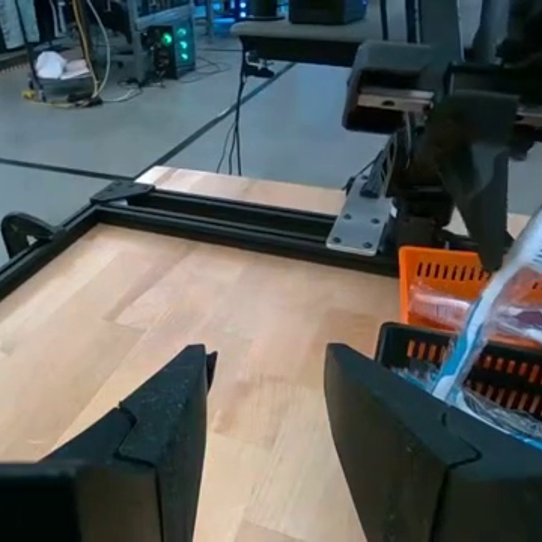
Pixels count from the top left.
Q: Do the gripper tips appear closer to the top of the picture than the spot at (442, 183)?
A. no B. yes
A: A
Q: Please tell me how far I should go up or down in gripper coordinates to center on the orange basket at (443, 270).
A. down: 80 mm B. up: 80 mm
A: A
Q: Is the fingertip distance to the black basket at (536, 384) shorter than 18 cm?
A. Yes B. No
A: B
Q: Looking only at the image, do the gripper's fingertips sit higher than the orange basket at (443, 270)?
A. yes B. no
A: B
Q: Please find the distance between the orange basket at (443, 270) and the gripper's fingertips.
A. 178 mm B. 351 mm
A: B
